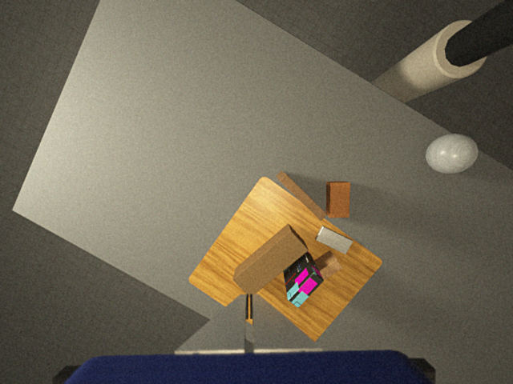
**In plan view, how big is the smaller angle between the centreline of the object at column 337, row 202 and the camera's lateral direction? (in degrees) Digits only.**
88

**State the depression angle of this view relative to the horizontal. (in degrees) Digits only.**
82

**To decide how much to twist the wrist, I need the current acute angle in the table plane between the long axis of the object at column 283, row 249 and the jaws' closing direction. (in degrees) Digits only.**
42

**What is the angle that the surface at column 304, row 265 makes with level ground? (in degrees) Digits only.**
90

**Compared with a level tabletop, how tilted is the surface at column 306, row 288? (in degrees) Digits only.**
1

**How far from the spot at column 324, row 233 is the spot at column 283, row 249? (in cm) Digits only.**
9.1

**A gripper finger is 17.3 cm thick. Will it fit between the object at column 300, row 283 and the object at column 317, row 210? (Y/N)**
N

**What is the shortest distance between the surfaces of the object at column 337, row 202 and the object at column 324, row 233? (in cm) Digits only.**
2.2

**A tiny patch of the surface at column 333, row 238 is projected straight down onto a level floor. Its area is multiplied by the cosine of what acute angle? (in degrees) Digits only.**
1

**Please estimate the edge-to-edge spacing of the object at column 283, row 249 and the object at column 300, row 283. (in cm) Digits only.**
0.8

